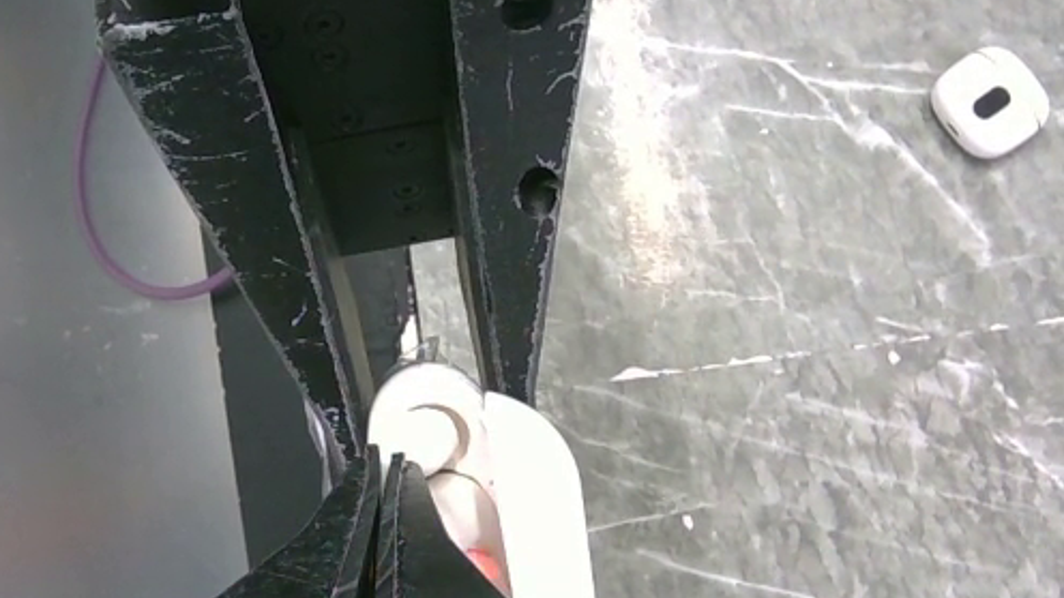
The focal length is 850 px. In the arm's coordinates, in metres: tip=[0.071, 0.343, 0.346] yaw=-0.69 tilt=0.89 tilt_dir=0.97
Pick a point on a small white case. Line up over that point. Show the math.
Small white case: pixel (987, 99)
Spot straight below the gripper: (475, 413)
Error right in the image ≈ 0.266 m
Error up in the image ≈ 0.163 m
Image right, in the arm's axes = (cos(yaw), sin(yaw)) = (cos(-0.69), sin(-0.69)) = (0.771, -0.637)
Image up, in the arm's axes = (-sin(yaw), cos(yaw)) = (0.637, 0.771)
Move = error right × image right + error up × image up = 0.266 × (0.771, -0.637) + 0.163 × (0.637, 0.771) = (0.309, -0.044) m
Target = tip + move = (0.071, 0.343) + (0.309, -0.044) = (0.380, 0.299) m
Distance to move = √(0.309² + (-0.044)²) = 0.312 m
Lined up already (within 0.02 m)? 0.312 ≥ 0.02, so no
